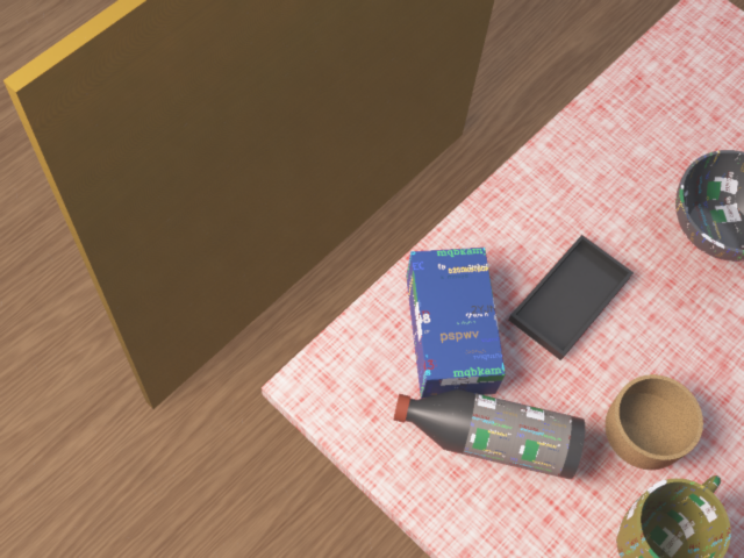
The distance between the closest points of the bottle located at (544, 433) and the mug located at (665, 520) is 0.06 m.
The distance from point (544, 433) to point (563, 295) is 0.21 m.
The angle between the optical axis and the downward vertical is 26 degrees.
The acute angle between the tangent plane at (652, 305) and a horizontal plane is 0 degrees.
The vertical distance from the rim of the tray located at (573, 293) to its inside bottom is 0.01 m.
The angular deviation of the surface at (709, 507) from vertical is 1 degree.
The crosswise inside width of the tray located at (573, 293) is 0.07 m.
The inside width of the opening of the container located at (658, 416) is 0.09 m.
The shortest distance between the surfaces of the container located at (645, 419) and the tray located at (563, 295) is 0.07 m.
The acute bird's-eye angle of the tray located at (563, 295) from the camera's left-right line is 49 degrees.
